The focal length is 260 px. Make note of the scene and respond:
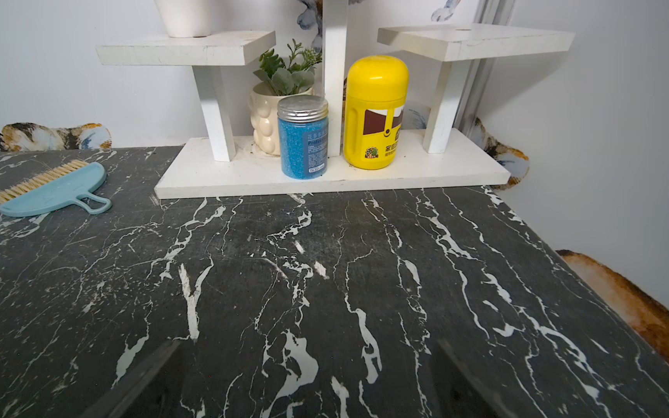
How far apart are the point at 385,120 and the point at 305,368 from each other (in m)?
0.26

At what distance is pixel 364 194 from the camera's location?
1.150 ft

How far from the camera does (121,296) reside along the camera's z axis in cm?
21.4

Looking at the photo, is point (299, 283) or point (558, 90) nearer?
point (299, 283)

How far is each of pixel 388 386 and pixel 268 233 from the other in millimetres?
174

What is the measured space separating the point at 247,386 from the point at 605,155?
0.37 metres

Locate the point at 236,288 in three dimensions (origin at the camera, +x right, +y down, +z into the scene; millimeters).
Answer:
(-90, 67, 229)

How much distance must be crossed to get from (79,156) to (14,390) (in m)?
0.38

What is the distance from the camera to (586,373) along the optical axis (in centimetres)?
19.9

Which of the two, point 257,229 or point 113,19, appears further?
point 113,19

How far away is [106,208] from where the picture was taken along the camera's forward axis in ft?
0.98

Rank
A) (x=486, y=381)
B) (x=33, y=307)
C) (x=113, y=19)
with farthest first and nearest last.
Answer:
(x=113, y=19), (x=33, y=307), (x=486, y=381)

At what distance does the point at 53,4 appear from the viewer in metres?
0.34

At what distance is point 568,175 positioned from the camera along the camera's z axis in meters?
0.32

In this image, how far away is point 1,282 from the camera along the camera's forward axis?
214mm

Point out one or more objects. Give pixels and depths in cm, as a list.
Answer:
- blue jar (304, 141): 30.9 cm
- yellow canister (375, 114): 31.3 cm
- small potted plant (285, 73): 33.5 cm

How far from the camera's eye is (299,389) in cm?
17.5

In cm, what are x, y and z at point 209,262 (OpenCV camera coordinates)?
(-12.5, 5.0, 24.8)
